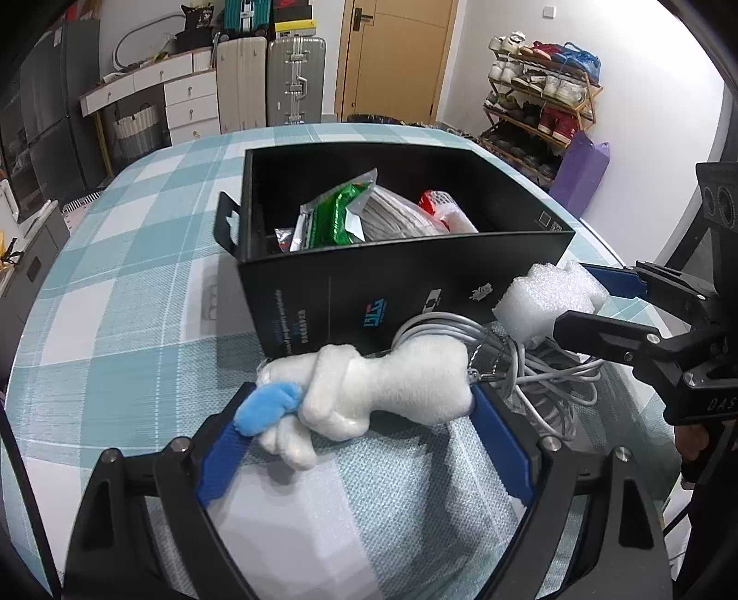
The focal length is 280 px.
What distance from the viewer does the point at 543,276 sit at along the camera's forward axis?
11.8 cm

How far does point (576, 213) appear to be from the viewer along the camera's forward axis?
111.7cm

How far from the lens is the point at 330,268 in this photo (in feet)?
0.31

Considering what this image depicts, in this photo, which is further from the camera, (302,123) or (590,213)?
(302,123)

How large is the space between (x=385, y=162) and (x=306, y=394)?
0.17 metres

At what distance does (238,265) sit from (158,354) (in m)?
0.10

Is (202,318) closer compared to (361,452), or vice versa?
(361,452)

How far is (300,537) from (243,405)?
0.06 m

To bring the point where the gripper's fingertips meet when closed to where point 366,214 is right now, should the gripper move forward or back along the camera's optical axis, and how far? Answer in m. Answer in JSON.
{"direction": "forward", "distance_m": 0.036}

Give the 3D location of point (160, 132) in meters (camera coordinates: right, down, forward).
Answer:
(-1.343, -1.135, 1.203)

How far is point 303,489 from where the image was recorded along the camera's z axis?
10.1 centimetres

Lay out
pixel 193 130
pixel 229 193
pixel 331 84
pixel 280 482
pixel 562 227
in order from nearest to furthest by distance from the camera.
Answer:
pixel 280 482, pixel 562 227, pixel 229 193, pixel 193 130, pixel 331 84

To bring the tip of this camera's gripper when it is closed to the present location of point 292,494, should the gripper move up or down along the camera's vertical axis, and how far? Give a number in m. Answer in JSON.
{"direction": "down", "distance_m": 0.045}

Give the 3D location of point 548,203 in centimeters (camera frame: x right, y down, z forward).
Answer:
(27.1, -15.6, 34.2)

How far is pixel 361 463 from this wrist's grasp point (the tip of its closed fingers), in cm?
3.9

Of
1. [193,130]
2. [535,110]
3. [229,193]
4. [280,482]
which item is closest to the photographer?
[280,482]

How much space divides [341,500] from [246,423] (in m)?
0.06

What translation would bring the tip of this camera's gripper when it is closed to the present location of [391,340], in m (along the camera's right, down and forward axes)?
(0.013, -0.017, 0.016)

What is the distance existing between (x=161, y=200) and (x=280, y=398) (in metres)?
0.29

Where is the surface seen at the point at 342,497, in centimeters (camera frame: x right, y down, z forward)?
(-1.1, 8.1, 10.1)

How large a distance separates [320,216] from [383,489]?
5.72 inches

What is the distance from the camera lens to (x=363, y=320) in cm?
12.4

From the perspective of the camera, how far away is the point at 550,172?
110.6 cm

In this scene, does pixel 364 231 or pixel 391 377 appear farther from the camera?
pixel 364 231

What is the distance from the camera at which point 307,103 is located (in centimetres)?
138.0

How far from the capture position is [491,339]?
12.8cm

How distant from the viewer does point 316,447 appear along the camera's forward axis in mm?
115
